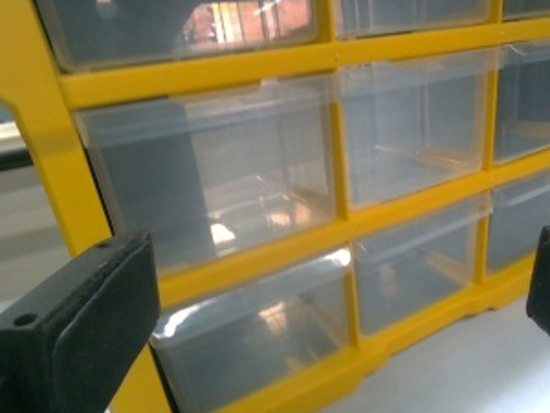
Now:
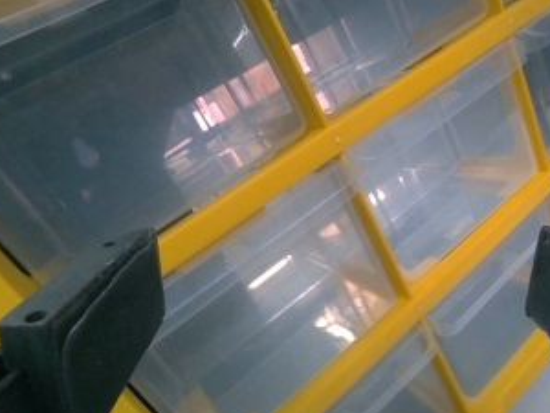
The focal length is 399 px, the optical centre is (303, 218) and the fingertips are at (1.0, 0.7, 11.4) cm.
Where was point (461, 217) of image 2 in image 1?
[407, 177]
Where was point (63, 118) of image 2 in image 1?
out of view
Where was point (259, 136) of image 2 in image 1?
[268, 40]
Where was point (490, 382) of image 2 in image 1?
[384, 329]
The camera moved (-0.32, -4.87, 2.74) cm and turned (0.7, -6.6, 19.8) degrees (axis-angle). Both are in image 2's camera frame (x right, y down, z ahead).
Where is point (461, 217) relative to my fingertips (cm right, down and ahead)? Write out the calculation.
In image 1: (407, 177)
Lens distortion: small
Without the rotation = (407, 177) rotated by (-0.7, 6.6, -19.8) degrees = (436, 139)
Shift in y = 139 − 217 = -78 px
Pixels from centre = 139 − 218 = -79 px
Depth = (focal length × move down − pixels from centre × move ahead) / shift = (399 × (-4.87) − (-79) × 2.74) / (-78) = (-1943.13 − (-216.46)) / (-78) = -1726.67 / (-78) = 22.1 cm
Right of the camera = (x − centre x) × depth / focal length = (461 − 303) × 22.1 / 399 = 8.8 cm
Down from the camera = (y − centre y) × depth / focal length = (217 − 218) × 22.1 / 399 = -0.1 cm
From the fingertips = (right, down, depth) − fingertips = (8.8, -0.1, 22.1) − (1.0, 0.7, 11.4) = (7.8, -0.8, 10.7) cm
Would the fingertips close on that exact spot? no
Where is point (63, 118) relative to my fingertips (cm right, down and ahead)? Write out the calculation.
In image 1: out of view, so can't triangulate
Estimated depth ≈ 12.5 cm
Right of the camera = (x − centre x) × depth / focal length = (63 − 303) × 12.5 / 399 = -7.5 cm
Down from the camera = (y − centre y) × depth / focal length = (118 − 218) × 12.5 / 399 = -3.1 cm
From the fingertips = (right, down, depth) − fingertips = (-7.5, -3.1, 12.5) − (1.0, 0.7, 11.4) = (-8.5, -3.8, 1.1) cm
Would the fingertips close on that exact spot? no
